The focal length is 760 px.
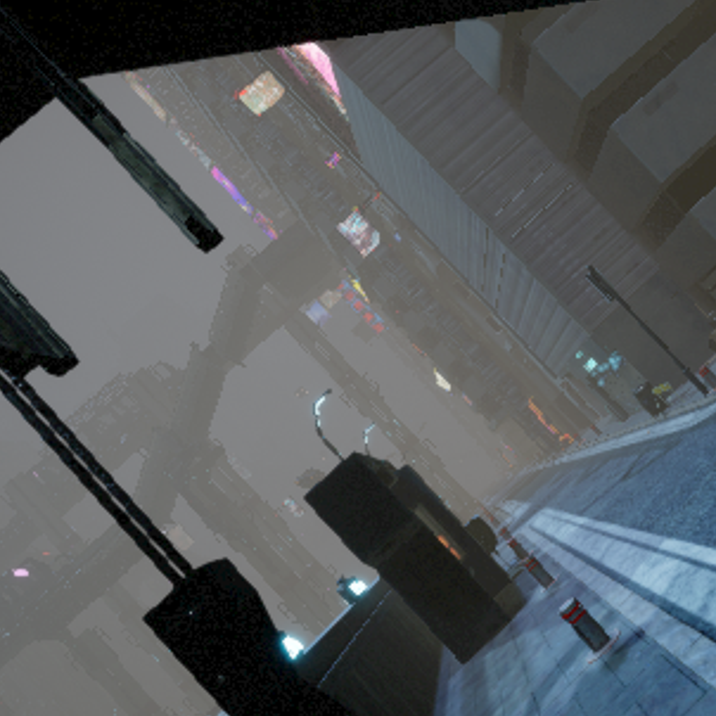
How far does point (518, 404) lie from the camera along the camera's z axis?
43750mm

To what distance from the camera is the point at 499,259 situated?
25.6 meters

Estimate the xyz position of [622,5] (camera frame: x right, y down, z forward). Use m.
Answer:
(7.05, -9.21, 19.85)

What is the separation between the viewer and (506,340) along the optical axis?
43.6 m

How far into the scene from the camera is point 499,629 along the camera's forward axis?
12455 mm

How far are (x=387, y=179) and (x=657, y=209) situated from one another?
1284 cm

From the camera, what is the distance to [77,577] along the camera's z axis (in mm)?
61889

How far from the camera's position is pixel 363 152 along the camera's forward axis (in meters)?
31.7

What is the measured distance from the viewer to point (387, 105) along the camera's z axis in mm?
24589

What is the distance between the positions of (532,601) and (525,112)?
1617 cm

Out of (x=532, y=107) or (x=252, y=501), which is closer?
(x=532, y=107)

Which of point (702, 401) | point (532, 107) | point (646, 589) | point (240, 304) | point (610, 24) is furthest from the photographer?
point (240, 304)

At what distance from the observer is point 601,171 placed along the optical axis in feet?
70.8

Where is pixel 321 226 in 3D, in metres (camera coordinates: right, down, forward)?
(-1.96, -8.65, 53.23)

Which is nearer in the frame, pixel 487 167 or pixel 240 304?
pixel 487 167

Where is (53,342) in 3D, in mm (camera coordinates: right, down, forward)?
(-1872, -69, 5305)

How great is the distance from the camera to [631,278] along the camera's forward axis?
22.5 metres

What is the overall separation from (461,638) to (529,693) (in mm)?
4437

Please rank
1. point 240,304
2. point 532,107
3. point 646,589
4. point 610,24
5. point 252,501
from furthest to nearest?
1. point 252,501
2. point 240,304
3. point 532,107
4. point 610,24
5. point 646,589

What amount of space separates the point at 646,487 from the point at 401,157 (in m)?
17.2

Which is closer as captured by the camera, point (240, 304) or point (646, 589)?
point (646, 589)

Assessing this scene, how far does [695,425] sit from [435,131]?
45.2 feet

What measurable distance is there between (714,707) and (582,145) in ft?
68.0
